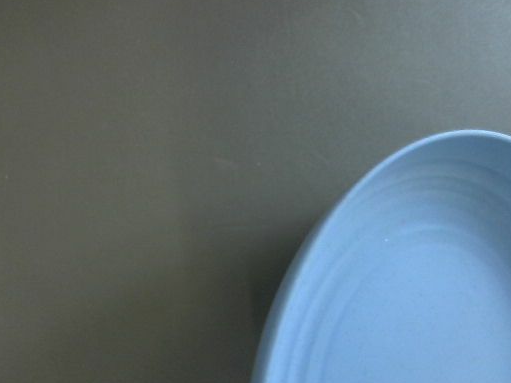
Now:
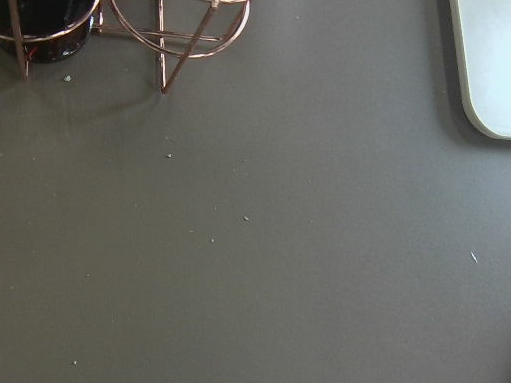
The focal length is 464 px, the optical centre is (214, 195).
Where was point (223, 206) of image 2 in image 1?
out of view
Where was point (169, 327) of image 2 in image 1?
out of view
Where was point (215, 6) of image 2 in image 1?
out of view
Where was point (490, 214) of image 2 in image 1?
out of view
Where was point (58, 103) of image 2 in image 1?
out of view
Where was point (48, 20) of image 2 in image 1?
out of view
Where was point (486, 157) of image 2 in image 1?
out of view
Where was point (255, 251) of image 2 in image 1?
out of view
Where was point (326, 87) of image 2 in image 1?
out of view
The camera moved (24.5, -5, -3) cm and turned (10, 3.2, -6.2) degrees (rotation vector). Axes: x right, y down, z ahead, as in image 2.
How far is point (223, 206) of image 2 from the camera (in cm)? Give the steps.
Match in image 1: out of view, so can't triangulate
Depth by eye ≈ 32.4 cm
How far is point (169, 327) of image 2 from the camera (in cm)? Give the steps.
Match in image 1: out of view, so can't triangulate
Depth by eye ≈ 29.9 cm
